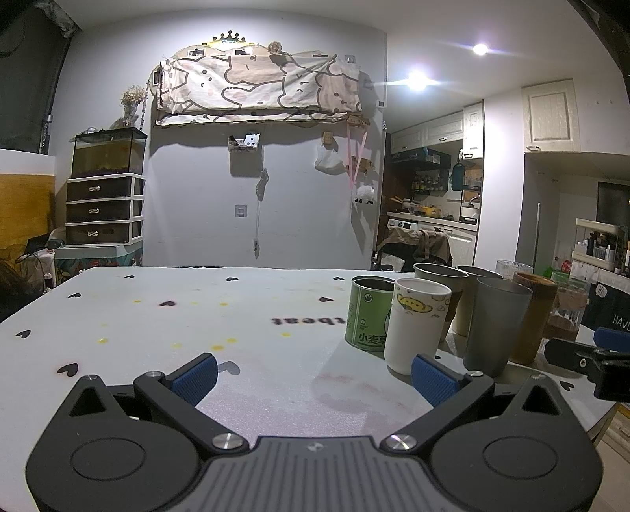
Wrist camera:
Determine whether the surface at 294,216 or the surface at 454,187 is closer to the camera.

the surface at 294,216

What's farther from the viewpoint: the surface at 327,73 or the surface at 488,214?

the surface at 488,214

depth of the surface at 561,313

about 32.2 cm

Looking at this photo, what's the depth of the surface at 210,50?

about 97.5 cm

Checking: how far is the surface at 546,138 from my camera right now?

about 118.5 cm

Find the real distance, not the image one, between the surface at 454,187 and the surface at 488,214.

about 111.2 cm

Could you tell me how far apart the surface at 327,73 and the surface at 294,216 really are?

about 72.1 cm

